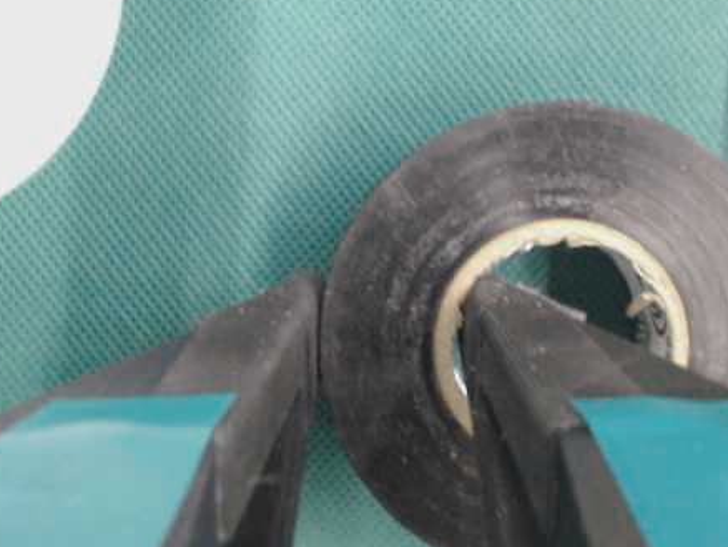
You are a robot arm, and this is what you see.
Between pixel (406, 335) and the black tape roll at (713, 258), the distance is 4.9 cm.
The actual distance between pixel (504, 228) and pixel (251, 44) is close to 4.9 cm.
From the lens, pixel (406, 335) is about 16.1 cm away.
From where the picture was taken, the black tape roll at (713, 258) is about 16.3 cm away.
